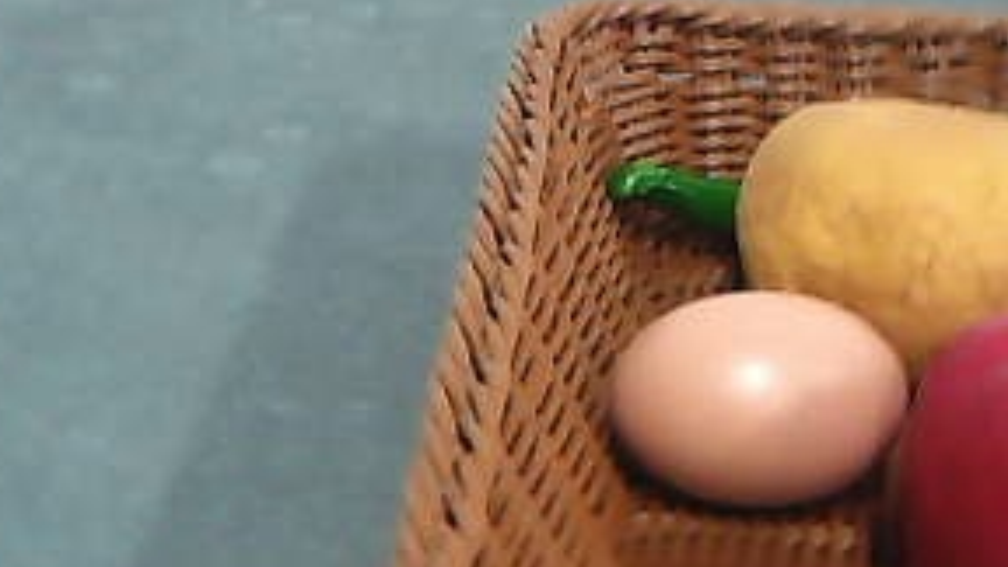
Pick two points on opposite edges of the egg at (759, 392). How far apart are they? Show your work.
Actual span ≈ 4.3 cm
Edge pixels: (759, 292), (759, 509)
Span in pixels = 509 − 292 = 217 px
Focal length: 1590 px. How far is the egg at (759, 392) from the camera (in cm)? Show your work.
Distance from the camera = focal length × actual span ÷ span in pixels = 1590 × 4.3 ÷ 217 = 31.5 cm
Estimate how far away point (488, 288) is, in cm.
29.7
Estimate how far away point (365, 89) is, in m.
0.534
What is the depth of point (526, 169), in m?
0.339
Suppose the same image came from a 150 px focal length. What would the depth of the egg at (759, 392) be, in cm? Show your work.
Distance from the camera = focal length × actual span ÷ span in pixels = 150 × 4.3 ÷ 217 = 3.0 cm
